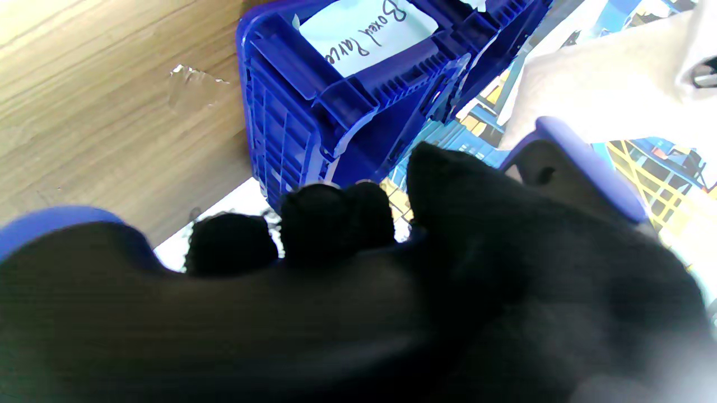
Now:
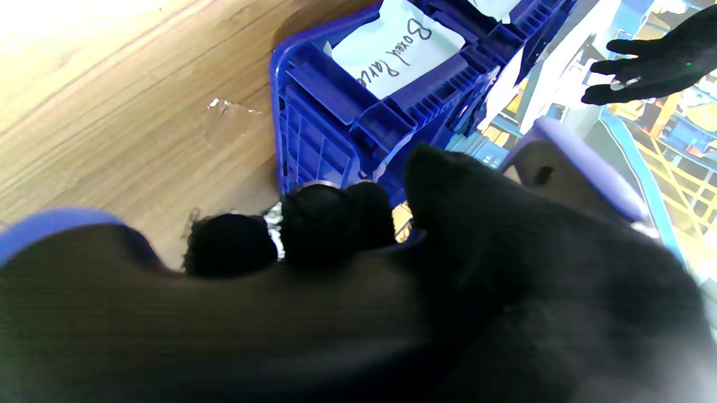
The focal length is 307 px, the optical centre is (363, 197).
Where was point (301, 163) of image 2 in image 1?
[268, 136]
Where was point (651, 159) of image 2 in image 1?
[618, 157]
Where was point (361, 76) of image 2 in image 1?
[329, 53]
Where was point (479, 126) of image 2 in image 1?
[458, 115]
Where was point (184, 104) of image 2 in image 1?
[145, 67]
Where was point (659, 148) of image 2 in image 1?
[627, 147]
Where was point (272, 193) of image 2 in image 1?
[243, 168]
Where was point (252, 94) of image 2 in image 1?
[220, 63]
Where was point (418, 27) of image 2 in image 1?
[393, 8]
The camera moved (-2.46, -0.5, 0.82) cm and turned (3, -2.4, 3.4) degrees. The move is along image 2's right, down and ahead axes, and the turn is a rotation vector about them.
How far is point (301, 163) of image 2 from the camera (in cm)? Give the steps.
Same point in image 1: (268, 136)
Lens distortion: small
With the camera's turn undone = (268, 136) rotated by (-3, 2.4, -3.4) degrees = (280, 158)
Parallax in x = 280 − 301 = -21 px
Pixels from centre = 280 − 363 = -83 px
Depth = (focal length × move right − pixels from centre × move ahead) / parallax = (307 × (-2.46) − (-83) × 0.82) / (-21) = (-755.22 − (-68.06)) / (-21) = -687.16 / (-21) = 32.7 cm
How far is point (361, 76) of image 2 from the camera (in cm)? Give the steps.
Same point in image 1: (329, 53)
Lens distortion: small
With the camera's turn undone = (329, 53) rotated by (-3, 2.4, -3.4) degrees = (335, 75)
Parallax in x = 335 − 361 = -26 px
Pixels from centre = 335 − 363 = -28 px
Depth = (focal length × move right − pixels from centre × move ahead) / parallax = (307 × (-2.46) − (-28) × 0.82) / (-26) = (-755.22 − (-22.96)) / (-26) = -732.26 / (-26) = 28.2 cm
